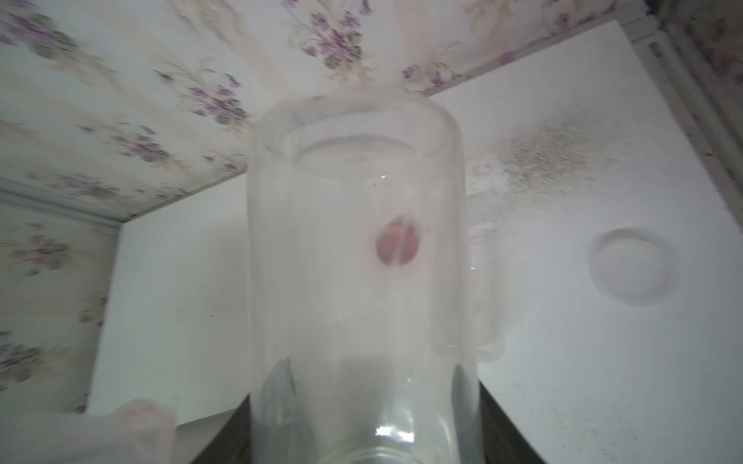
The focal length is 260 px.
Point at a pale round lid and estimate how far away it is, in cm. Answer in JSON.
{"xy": [631, 267], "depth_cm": 27.9}
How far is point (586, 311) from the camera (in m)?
0.284
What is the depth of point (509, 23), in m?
0.384
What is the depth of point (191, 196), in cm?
61.6
